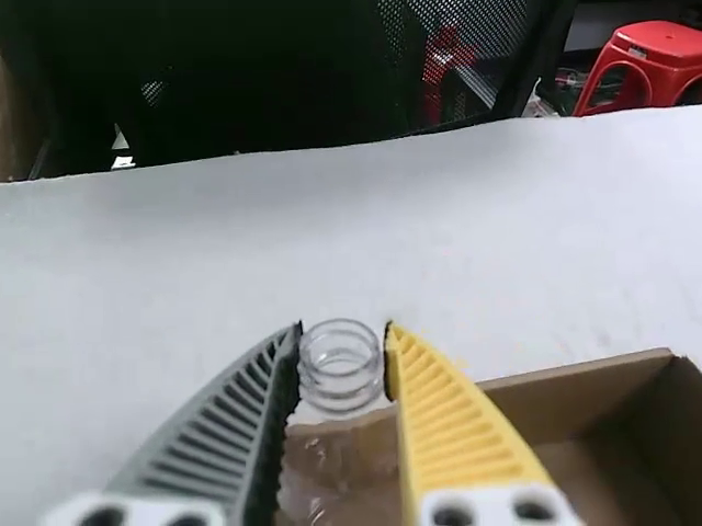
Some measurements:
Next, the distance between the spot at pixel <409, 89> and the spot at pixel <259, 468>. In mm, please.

~429 millimeters

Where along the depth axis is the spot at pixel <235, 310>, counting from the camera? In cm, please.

~28.6 centimeters

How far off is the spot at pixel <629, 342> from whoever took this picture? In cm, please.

~27.0 centimeters

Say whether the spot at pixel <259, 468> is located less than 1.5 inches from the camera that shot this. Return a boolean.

false

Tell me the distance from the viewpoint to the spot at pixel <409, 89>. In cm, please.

~46.2 centimeters

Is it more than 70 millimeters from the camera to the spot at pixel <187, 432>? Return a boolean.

true

